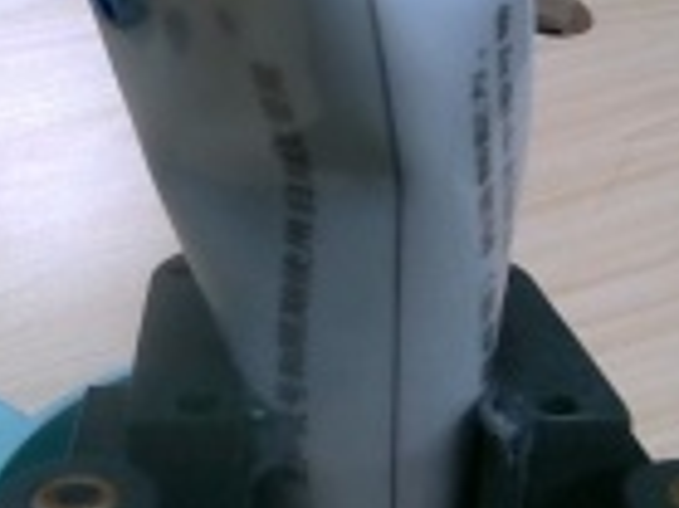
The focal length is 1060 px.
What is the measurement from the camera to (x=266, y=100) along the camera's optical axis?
0.072 meters

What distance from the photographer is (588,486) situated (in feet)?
0.268

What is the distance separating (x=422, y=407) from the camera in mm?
84

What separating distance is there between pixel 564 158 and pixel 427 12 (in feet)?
1.045

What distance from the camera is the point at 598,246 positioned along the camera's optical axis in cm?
34.6

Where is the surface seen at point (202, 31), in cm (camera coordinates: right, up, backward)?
(-0.9, 1.5, -7.1)

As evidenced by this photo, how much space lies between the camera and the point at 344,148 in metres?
0.073

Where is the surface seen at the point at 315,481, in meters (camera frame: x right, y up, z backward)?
(-0.002, -0.018, -0.085)

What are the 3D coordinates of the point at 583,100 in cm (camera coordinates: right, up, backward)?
(9.1, 5.9, -41.5)

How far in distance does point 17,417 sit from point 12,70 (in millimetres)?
250

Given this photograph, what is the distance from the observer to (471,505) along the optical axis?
0.089 meters

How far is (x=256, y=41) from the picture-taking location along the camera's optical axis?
7.0 centimetres

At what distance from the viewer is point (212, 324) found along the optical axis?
0.091 meters

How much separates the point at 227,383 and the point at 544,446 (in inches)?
0.96

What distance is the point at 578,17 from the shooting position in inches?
18.46

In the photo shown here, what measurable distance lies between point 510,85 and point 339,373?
0.082 feet

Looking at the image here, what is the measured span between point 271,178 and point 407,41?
0.014m

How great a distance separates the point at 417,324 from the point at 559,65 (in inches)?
14.53
